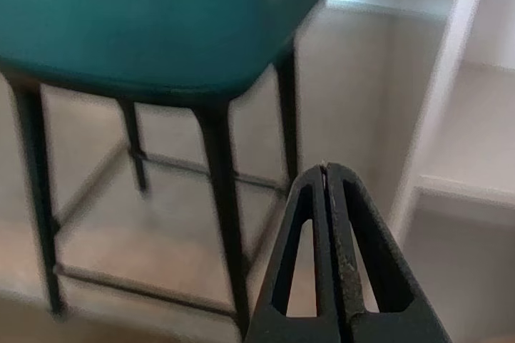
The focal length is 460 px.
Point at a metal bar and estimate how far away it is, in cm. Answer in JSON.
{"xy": [72, 272], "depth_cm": 82.1}
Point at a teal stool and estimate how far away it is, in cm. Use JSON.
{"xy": [151, 19], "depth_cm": 41.9}
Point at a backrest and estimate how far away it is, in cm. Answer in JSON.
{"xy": [113, 7], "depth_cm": 41.4}
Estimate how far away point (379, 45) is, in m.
1.886
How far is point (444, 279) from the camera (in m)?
0.864
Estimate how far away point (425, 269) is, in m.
0.884
